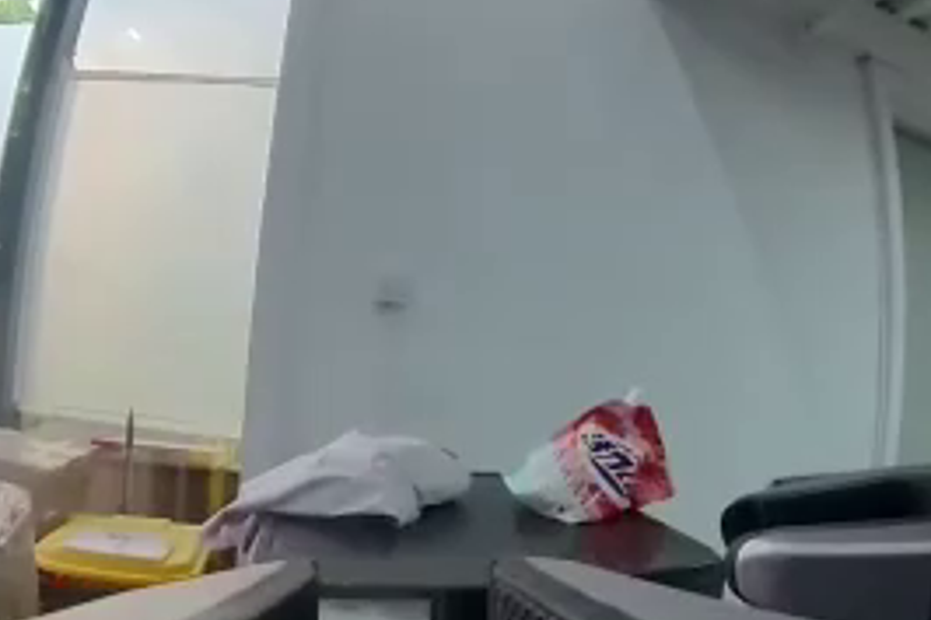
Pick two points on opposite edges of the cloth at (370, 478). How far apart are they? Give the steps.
True size ≈ 33.5 cm
Edges: (241, 496), (463, 466)
Size in the image = √((463 − 241)² + (496 − 466)²) = 224 px
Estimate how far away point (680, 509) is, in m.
1.457
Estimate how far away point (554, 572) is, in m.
0.103
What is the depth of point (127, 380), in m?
1.619
